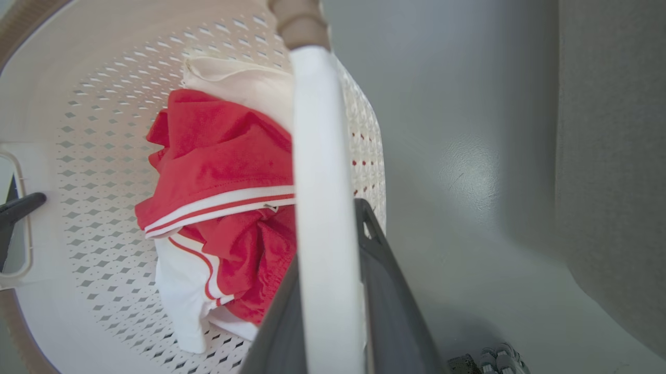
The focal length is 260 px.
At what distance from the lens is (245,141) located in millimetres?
163
